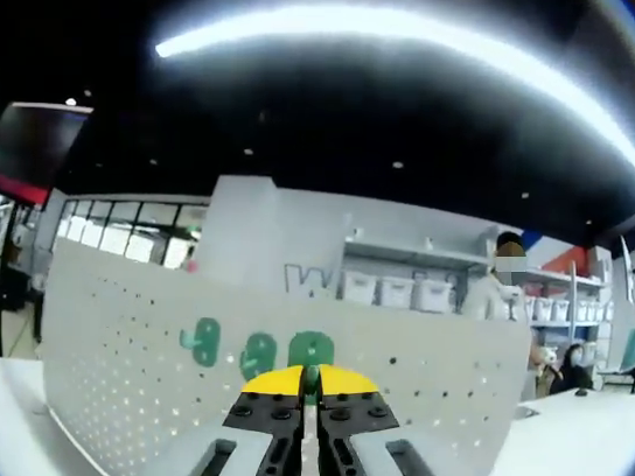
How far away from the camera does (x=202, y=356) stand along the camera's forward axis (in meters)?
0.182

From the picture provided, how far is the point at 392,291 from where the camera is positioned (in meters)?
1.965

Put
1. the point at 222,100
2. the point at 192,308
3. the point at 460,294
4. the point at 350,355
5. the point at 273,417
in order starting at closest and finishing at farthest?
1. the point at 273,417
2. the point at 350,355
3. the point at 192,308
4. the point at 222,100
5. the point at 460,294

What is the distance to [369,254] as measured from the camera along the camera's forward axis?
235.9 centimetres

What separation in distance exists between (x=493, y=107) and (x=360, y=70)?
3.794ft

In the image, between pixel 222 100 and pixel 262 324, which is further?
pixel 222 100

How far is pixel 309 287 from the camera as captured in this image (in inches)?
102.13

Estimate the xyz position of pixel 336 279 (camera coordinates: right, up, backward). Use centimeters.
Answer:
(18.1, -38.6, -227.9)

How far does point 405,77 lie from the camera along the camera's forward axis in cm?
150.9

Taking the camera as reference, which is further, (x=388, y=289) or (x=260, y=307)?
(x=388, y=289)

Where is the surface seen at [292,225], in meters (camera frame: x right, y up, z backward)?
(-0.289, 0.142, -2.844)

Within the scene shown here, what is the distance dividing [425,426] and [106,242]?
17.962ft

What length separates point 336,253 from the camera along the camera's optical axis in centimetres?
267.1

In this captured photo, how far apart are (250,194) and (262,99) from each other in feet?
4.119

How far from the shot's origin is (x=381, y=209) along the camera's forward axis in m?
2.789

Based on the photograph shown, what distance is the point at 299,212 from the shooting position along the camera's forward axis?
2.894 meters

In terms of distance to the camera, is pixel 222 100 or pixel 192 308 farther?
pixel 222 100

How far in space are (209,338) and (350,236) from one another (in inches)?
81.66

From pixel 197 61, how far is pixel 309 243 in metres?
2.212

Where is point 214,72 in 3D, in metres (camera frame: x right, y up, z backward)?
(-0.882, 1.461, -1.666)

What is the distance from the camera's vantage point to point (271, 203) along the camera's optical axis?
290.8 centimetres

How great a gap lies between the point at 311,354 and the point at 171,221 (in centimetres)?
423.0

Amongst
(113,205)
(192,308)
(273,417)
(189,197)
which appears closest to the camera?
(273,417)
